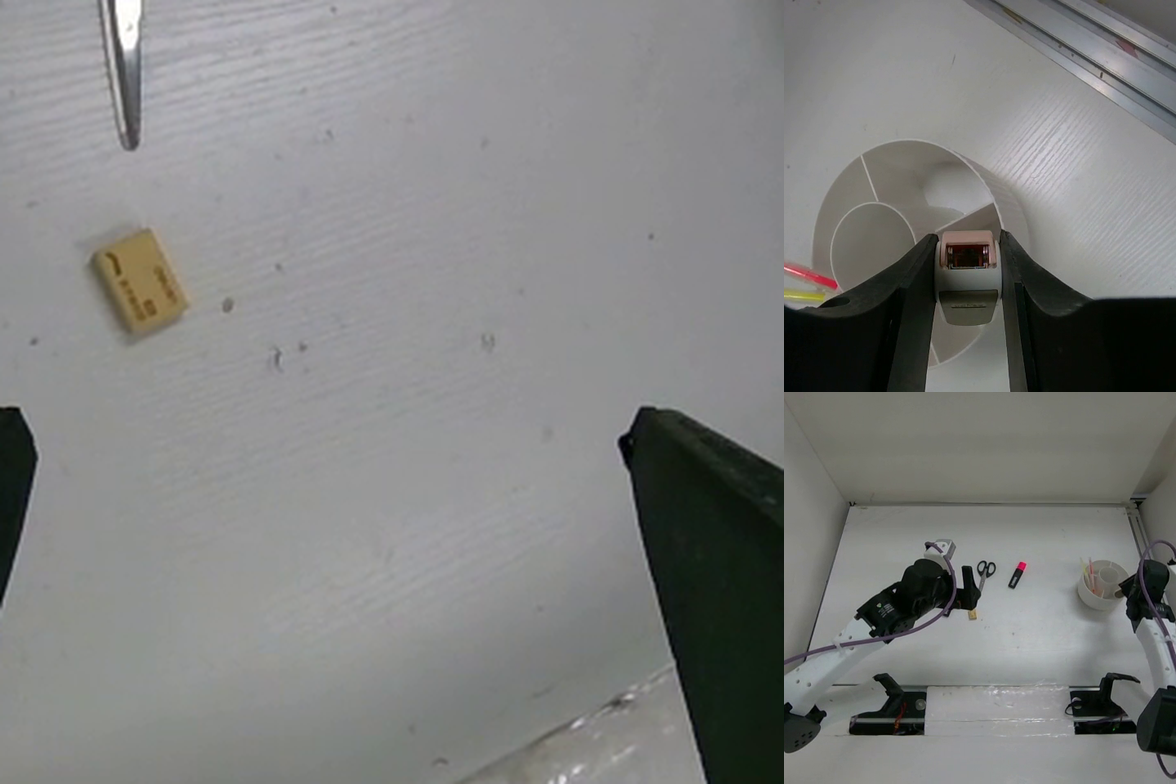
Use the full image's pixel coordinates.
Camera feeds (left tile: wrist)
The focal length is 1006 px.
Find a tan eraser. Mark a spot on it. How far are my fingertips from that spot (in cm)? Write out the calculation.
Where the fingertips would meet: at (328, 429), depth: about 14.9 cm
Tan eraser: at (136, 285), depth: about 35.4 cm
Forward = object depth - fingertip depth = 35.4 - 14.9 = 20.5 cm
Right of the fingertips: about -7.6 cm
Down from the fingertips: about -2.8 cm
Total distance = sqrt(forward^2 + right^2 + down^2) = sqrt(20.5^2 + (-7.6)^2 + (-2.8)^2) = 22.0 cm
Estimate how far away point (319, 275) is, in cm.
38.9
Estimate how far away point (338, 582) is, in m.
0.38
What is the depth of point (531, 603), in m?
0.41
